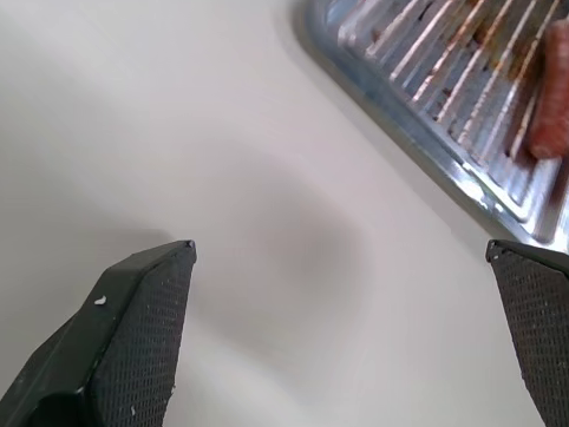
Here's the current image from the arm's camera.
Which is nearer to the camera, would you say: the point at x=491, y=229 or the point at x=485, y=2?
Options: the point at x=485, y=2 | the point at x=491, y=229
-> the point at x=491, y=229
Tell me how far into the scene the point at x=532, y=161 sits, measured from the camera.
Options: 113 mm | 415 mm | 59 mm | 217 mm
-> 217 mm
Find the depth of the point at x=437, y=142.
Options: 35 mm | 187 mm | 107 mm | 61 mm
-> 187 mm
From the point at x=437, y=142, how far is the point at x=485, y=2?
Options: 410 mm | 202 mm | 100 mm
-> 100 mm
Compute the depth of the point at x=165, y=258 in camera coordinates.
Options: 350 mm | 44 mm | 88 mm | 175 mm
-> 88 mm
